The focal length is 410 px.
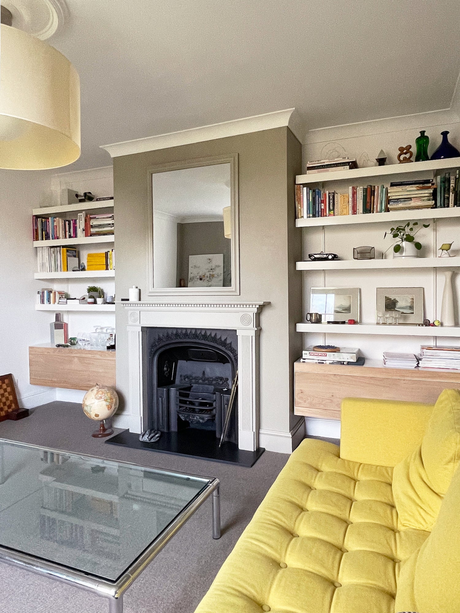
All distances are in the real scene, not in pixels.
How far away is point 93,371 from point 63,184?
7.15 ft

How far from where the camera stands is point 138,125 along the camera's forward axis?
3.23 m

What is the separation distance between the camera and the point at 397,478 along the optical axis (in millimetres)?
1719

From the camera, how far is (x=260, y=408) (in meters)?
3.26

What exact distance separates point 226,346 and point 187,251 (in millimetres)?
862

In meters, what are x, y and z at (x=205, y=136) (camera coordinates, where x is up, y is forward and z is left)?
(1.39, 3.33, 0.20)

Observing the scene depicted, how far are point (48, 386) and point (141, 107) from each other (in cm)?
309

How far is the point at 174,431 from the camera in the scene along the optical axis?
3564mm

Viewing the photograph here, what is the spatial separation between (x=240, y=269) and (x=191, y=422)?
4.73 feet

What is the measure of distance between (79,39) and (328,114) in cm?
181

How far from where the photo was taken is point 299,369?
3.14m

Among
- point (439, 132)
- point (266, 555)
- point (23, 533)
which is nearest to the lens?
point (266, 555)

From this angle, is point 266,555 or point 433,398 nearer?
point 266,555

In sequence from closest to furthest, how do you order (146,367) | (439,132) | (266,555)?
(266,555)
(439,132)
(146,367)

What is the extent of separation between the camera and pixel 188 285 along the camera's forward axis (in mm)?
3441

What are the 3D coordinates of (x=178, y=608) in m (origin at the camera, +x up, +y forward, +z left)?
(-1.20, 1.61, 0.21)

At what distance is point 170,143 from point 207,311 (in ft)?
4.86

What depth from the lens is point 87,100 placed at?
9.24ft

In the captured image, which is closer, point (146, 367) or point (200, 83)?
point (200, 83)

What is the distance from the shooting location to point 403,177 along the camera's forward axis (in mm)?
3180

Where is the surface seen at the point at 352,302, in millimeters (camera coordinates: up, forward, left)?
(31, 3307, -994)

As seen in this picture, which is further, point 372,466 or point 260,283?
point 260,283

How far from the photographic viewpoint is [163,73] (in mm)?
2486
